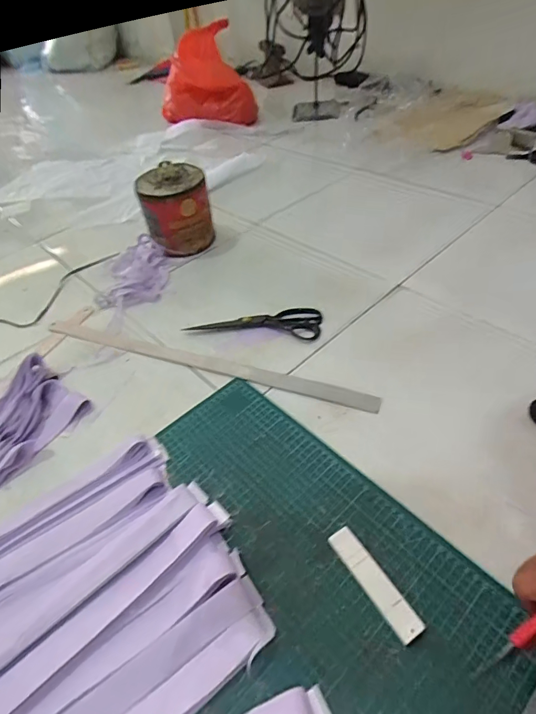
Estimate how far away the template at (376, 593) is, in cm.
42.9
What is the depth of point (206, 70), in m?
1.36
